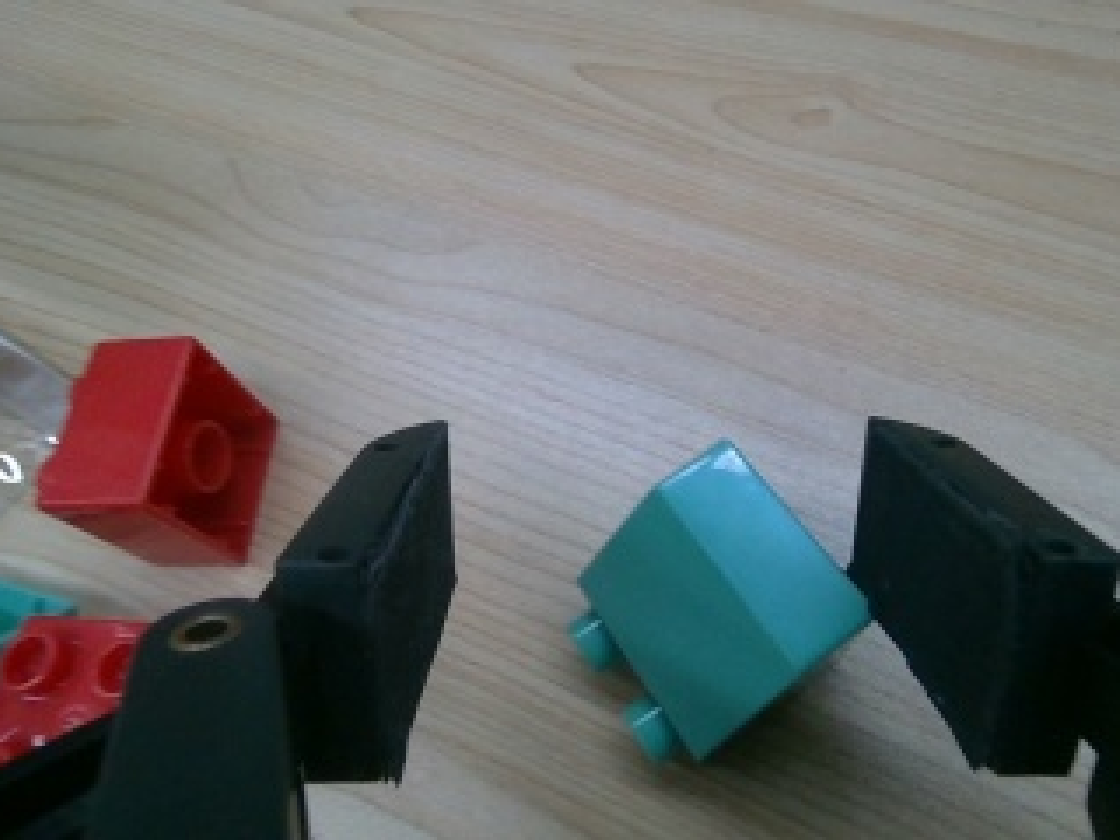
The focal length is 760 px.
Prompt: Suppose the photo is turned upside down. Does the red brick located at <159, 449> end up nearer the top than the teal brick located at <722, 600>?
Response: No.

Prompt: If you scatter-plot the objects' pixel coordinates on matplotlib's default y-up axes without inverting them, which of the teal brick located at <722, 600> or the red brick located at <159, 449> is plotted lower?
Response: The red brick.

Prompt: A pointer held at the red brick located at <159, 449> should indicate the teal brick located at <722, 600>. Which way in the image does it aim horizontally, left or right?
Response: Right.

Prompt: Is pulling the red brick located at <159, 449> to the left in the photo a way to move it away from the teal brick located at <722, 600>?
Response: Yes.

